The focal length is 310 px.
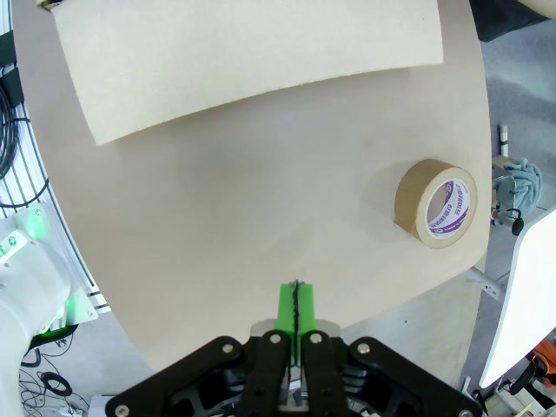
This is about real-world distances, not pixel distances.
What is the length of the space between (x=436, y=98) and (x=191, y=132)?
1.029 ft

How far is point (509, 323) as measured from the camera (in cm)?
63.4

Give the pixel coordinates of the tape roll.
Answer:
[437, 202]

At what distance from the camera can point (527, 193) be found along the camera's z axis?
1.239 m

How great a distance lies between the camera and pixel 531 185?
1.220 metres

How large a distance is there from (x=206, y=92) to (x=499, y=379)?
4048 mm

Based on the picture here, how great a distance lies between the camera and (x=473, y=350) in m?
2.201

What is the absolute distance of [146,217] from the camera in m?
0.329

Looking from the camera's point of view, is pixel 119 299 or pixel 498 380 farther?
pixel 498 380

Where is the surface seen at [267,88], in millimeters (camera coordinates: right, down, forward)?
(-8, -97, 220)

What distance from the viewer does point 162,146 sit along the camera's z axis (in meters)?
0.308

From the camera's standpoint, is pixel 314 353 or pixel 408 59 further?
pixel 408 59

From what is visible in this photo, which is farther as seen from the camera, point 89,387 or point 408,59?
point 89,387

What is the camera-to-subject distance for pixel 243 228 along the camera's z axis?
14.15 inches

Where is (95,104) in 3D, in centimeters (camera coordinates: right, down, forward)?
(-13.8, -8.5, 19.6)

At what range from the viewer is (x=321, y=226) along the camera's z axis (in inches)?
14.99

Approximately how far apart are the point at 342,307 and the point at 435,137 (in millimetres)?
274

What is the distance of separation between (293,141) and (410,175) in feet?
0.530
